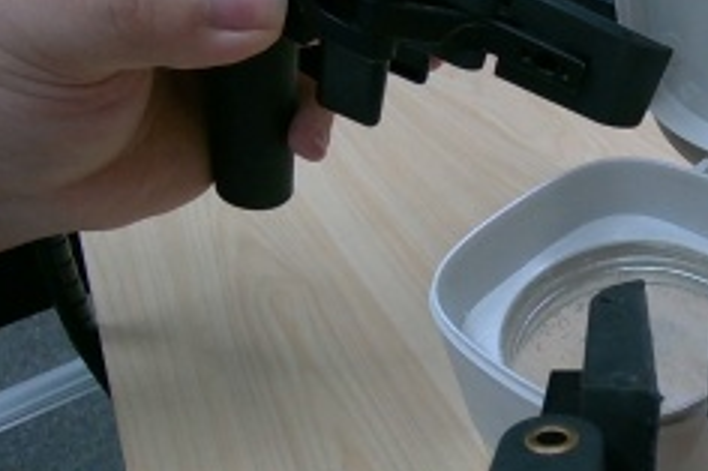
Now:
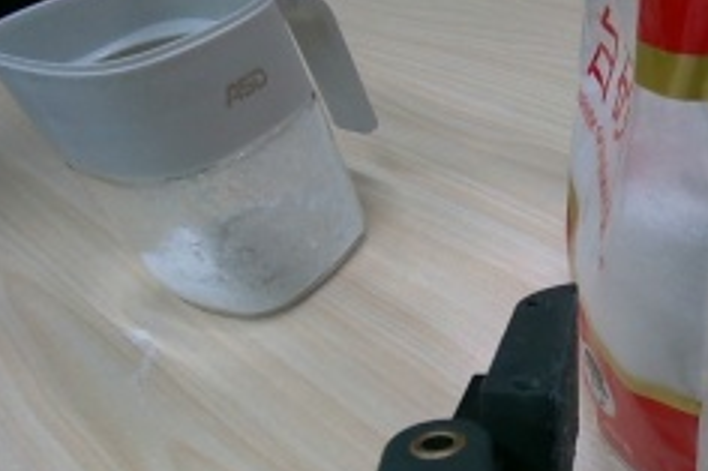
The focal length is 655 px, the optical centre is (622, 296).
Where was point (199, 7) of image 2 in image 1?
[665, 209]
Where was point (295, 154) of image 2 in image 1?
out of view
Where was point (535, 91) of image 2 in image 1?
out of view
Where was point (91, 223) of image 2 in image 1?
[428, 381]
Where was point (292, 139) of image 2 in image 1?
out of view
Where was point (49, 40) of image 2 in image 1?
[493, 262]
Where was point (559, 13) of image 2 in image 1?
out of view
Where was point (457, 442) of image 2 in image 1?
on the gripper
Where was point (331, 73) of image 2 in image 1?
out of view
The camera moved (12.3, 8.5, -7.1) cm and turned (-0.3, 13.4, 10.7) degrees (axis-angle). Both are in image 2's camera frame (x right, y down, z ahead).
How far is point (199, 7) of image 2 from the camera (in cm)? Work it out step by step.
Match in image 1: (665, 209)
Lens distortion: small
With the camera's turn undone = (665, 209) rotated by (0.3, -13.4, -10.7) degrees = (494, 212)
Parallax in x = 494 - 199 = 295 px
Pixels from centre = 494 - 622 = -128 px
Depth = (focal length * move right - pixels from centre * move ahead) / parallax = (655 * 12.3 - (-128) * (-7.1)) / 295 = (8056.5 - 908.8) / 295 = 7147.7 / 295 = 24.2 cm
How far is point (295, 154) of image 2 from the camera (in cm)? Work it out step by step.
Match in image 1: out of view, so can't triangulate
Estimated depth ~ 23.4 cm
